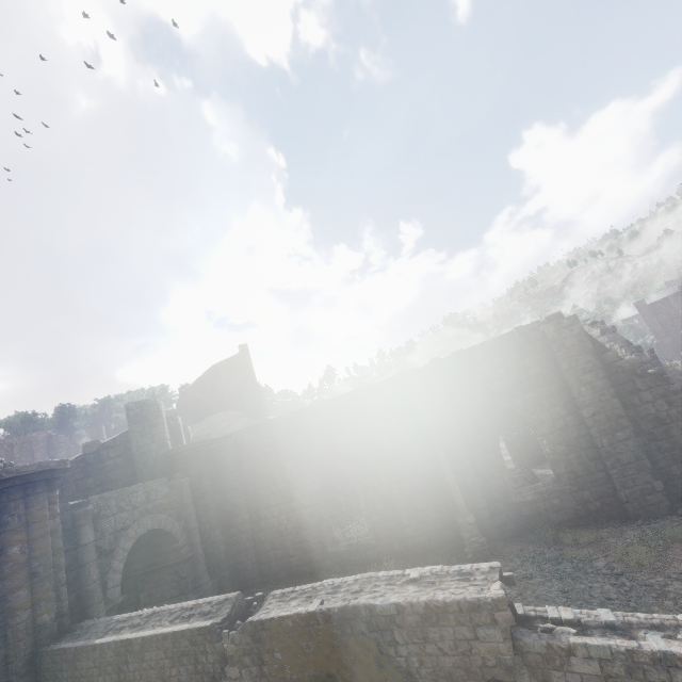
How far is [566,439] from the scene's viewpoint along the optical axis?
41.1ft

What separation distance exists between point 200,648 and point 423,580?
13.7 ft

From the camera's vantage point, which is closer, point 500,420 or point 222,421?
point 500,420

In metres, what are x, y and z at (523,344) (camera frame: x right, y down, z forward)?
(7.21, 0.15, 13.45)

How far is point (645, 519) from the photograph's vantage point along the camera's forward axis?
438 inches

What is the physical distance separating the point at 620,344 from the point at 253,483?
1912cm

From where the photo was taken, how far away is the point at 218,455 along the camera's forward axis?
51.6 ft

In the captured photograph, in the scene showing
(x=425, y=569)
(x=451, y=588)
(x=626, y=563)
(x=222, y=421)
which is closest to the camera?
(x=451, y=588)

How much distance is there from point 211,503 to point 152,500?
2828mm

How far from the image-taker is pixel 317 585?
5.77 m

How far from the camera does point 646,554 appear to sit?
8.97 metres

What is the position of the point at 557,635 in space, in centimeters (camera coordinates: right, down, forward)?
(261, 355, 411)

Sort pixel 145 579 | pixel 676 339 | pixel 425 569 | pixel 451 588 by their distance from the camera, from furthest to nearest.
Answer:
pixel 676 339 → pixel 145 579 → pixel 425 569 → pixel 451 588

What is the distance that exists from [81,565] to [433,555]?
11.0 metres

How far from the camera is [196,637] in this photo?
5988 mm

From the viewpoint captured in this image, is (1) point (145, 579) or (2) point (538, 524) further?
(1) point (145, 579)

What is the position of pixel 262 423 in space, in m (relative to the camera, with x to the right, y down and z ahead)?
(-3.62, 3.82, 15.77)

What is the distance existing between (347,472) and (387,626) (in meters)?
9.81

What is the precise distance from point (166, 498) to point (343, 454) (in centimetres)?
703

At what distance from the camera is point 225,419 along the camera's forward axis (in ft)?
139

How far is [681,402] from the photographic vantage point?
1188 cm

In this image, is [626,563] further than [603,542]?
No

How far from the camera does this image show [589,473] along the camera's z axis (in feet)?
39.9
